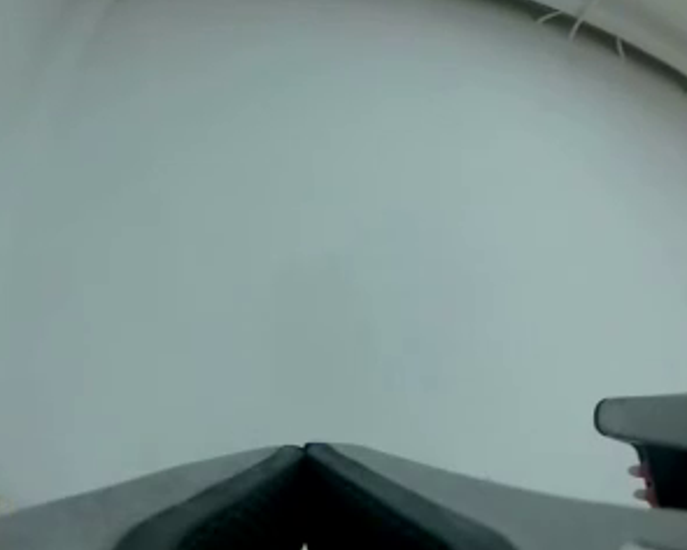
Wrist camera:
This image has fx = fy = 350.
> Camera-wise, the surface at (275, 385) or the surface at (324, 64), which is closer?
the surface at (275, 385)
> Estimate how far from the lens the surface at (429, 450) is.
approximately 78.2 centimeters
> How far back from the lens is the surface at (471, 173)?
approximately 103.7 centimeters
